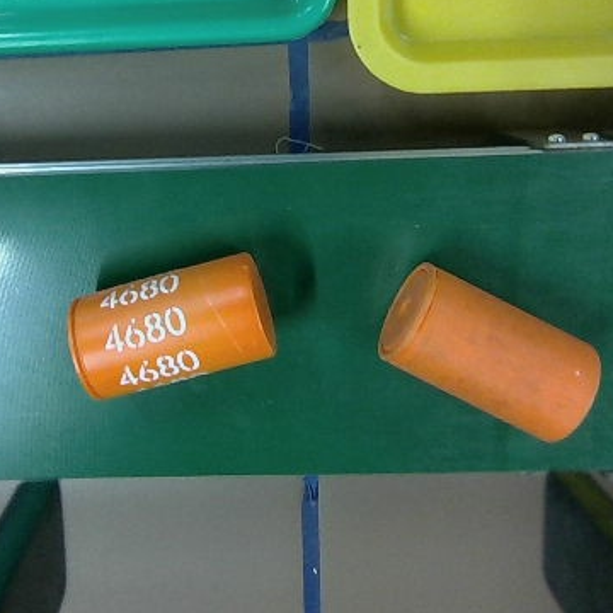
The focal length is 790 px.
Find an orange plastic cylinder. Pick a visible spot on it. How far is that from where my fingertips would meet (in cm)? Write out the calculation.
Where the fingertips would meet: at (298, 493), depth ~ 16.0 cm
Orange plastic cylinder: at (472, 344), depth ~ 32.0 cm
Ahead = object depth - fingertip depth = 32.0 - 16.0 = 16.0 cm
Right of the fingertips ~ 8.2 cm
Down from the fingertips ~ -0.2 cm
Distance = sqrt(ahead**2 + right**2 + down**2) = sqrt(16.0**2 + 8.2**2 + (-0.2)**2) = 18.0 cm
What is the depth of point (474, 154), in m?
0.345
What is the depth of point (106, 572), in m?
0.470
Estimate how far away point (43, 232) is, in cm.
35.6
